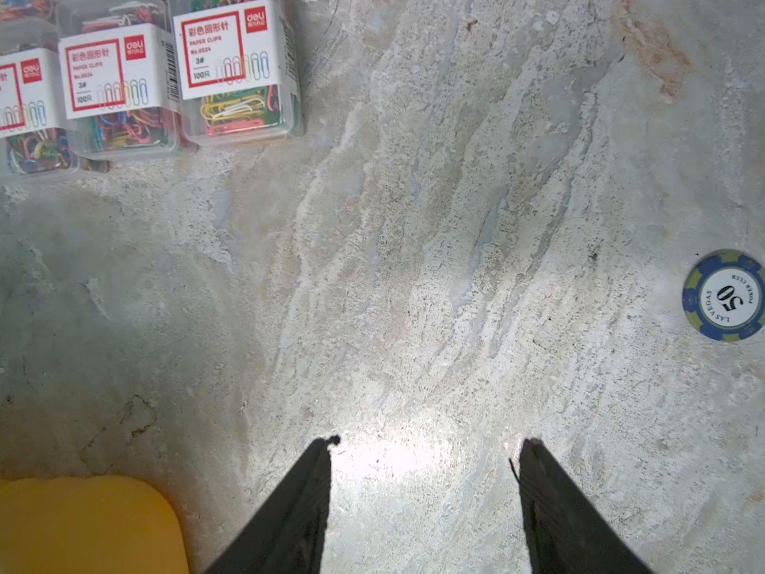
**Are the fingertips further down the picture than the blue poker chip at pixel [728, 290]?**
yes

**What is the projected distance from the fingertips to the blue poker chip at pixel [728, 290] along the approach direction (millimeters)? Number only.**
83

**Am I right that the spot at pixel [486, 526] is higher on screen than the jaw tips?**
no

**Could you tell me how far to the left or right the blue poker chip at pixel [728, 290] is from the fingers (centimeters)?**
right 14.9

